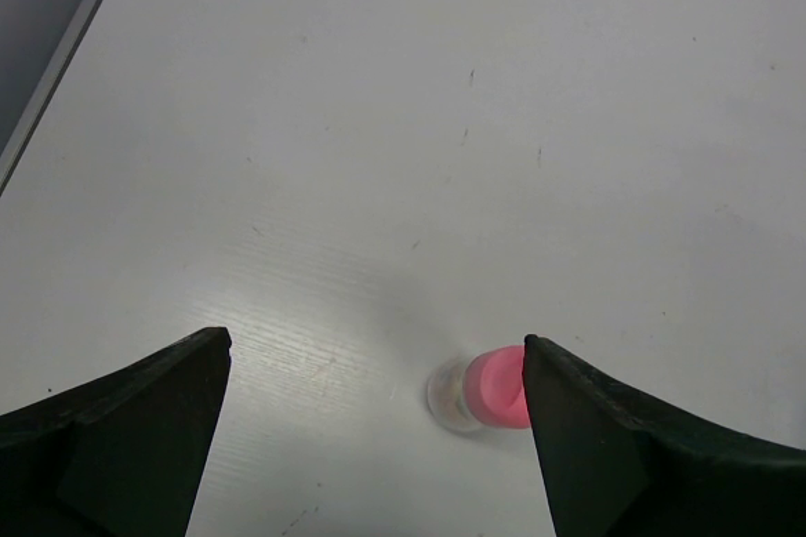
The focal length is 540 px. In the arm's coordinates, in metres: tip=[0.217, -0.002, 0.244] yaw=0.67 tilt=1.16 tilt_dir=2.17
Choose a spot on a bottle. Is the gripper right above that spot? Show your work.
Bottle: pixel (498, 387)
Where the gripper would land: (330, 398)
Offset right in the picture ~ 0.076 m
Offset up in the picture ~ -0.001 m
Picture right, in the arm's axes = (cos(yaw), sin(yaw)) = (cos(0.67), sin(0.67)) = (0.784, 0.621)
Picture up, in the arm's axes = (-sin(yaw), cos(yaw)) = (-0.621, 0.784)
Move = offset right * picture right + offset up * picture up = 0.076 * (0.784, 0.621) + (-0.001) * (-0.621, 0.784) = (0.060, 0.046) m
New position = tip + move = (0.217, -0.002) + (0.060, 0.046) = (0.277, 0.044) m
Distance to move = sqrt(0.060**2 + 0.046**2) = 0.076 m
Lined up (within 0.02 m)? 0.076 >= 0.02, so no
